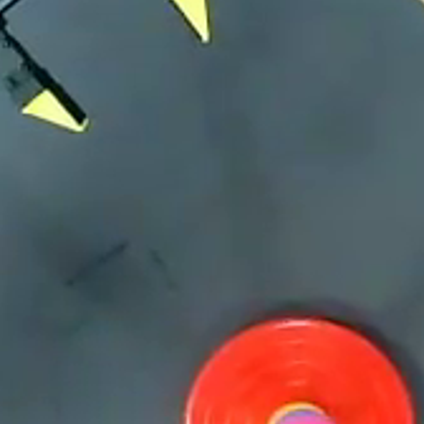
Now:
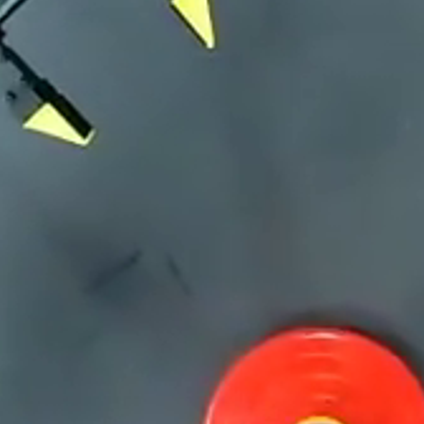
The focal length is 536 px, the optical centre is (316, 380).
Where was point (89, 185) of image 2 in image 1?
[76, 178]
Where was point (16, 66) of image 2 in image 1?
[17, 53]
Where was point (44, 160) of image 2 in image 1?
[30, 154]
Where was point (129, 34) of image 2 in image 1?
[117, 34]
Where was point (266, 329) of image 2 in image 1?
[247, 322]
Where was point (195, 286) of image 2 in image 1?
[178, 279]
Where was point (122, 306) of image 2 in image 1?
[105, 299]
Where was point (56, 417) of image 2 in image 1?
[37, 410]
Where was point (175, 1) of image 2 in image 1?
out of view
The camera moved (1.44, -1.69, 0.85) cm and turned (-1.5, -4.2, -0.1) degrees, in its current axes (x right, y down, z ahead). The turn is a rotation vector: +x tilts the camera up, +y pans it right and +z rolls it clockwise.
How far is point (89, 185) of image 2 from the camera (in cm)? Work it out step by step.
Same point in image 1: (76, 178)
Lens distortion: too large to triangulate
Depth ≈ 38.5 cm
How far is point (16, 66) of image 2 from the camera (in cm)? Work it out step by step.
Same point in image 1: (17, 53)
Lens distortion: too large to triangulate
Depth ≈ 21.9 cm
